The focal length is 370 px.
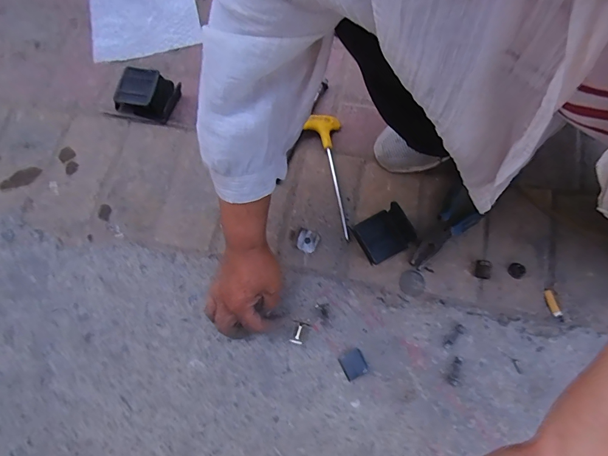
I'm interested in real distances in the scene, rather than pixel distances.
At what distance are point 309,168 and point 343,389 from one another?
1.101 ft

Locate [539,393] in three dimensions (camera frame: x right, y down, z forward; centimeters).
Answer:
(31.8, 22.3, 48.1)

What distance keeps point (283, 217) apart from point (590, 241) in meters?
0.48

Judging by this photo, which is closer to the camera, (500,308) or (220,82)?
(220,82)

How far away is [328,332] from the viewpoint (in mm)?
536

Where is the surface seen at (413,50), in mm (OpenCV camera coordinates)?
(65, -105, 217)

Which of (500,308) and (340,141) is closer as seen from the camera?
(500,308)

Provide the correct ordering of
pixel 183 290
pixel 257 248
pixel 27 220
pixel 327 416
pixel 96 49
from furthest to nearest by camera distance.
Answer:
1. pixel 96 49
2. pixel 27 220
3. pixel 183 290
4. pixel 327 416
5. pixel 257 248

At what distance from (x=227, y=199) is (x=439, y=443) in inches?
16.66

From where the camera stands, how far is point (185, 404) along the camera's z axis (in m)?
0.53

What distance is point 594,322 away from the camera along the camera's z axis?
19.99 inches

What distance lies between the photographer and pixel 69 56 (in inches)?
27.42

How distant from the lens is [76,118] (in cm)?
66.6

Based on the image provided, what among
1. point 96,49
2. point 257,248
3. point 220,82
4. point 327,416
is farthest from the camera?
point 96,49

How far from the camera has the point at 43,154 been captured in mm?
657

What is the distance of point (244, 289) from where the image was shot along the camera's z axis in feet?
1.48

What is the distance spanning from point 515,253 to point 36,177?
77.4cm

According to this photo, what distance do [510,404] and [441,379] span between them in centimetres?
9.6

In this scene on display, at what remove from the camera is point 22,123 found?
682 millimetres

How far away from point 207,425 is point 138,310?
0.618ft

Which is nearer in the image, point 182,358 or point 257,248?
point 257,248

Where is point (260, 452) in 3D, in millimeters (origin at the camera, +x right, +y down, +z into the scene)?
(-56, 297, 503)

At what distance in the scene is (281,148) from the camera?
37.9 centimetres
